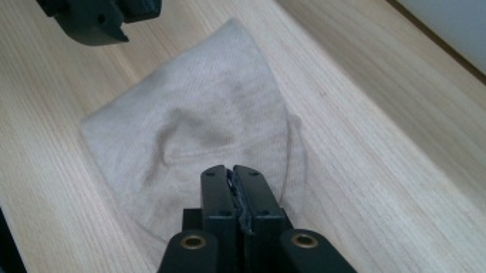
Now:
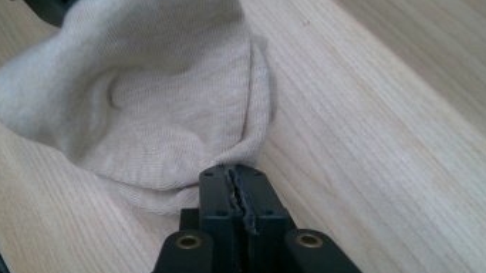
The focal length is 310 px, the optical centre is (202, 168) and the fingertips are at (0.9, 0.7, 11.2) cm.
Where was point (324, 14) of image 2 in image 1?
[339, 88]
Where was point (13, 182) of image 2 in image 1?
[49, 216]
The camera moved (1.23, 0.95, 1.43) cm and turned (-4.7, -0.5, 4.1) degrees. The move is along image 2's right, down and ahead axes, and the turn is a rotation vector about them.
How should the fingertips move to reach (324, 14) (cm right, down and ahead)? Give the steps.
Same point in image 1: (339, 88)
Lens distortion: small
Corrected for the turn = (339, 88) rotated by (4.7, 0.5, -4.1) degrees = (339, 50)
Shift in y = 50 − 14 = 36 px
Pixels from centre = 50 − 168 = -118 px
Depth = (focal length × move down − pixels from centre × move ahead) / shift = (310 × 0.95 − (-118) × 1.43) / 36 = (294.5 − (-168.74)) / 36 = 463.24 / 36 = 12.9 cm
Right of the camera = (x − centre x) × depth / focal length = (324 − 202) × 12.9 / 310 = 5.1 cm
Down from the camera = (y − centre y) × depth / focal length = (14 − 168) × 12.9 / 310 = -6.4 cm
From the fingertips = (right, down, depth) − fingertips = (5.1, -6.4, 12.9) − (0.9, 0.7, 11.2) = (4.2, -7.1, 1.7) cm
Between the fingers? no
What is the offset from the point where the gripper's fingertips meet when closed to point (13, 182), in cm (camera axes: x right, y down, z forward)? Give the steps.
Same point in image 1: (49, 216)
Lens distortion: small
Corrected for the turn = (49, 216) rotated by (4.7, 0.5, -4.1) degrees = (57, 201)
Shift in x = 57 − 13 = 44 px
Pixels from centre = 57 − 202 = -145 px
Depth = (focal length × move right − pixels from centre × move ahead) / shift = (310 × 1.23 − (-145) × 1.43) / 44 = (381.3 − (-207.35)) / 44 = 588.65 / 44 = 13.4 cm
Right of the camera = (x − centre x) × depth / focal length = (13 − 202) × 13.4 / 310 = -8.2 cm
Down from the camera = (y − centre y) × depth / focal length = (182 − 168) × 13.4 / 310 = 0.6 cm
From the fingertips = (right, down, depth) − fingertips = (-8.2, 0.6, 13.4) − (0.9, 0.7, 11.2) = (-9.1, -0.1, 2.2) cm
Between the fingers? no
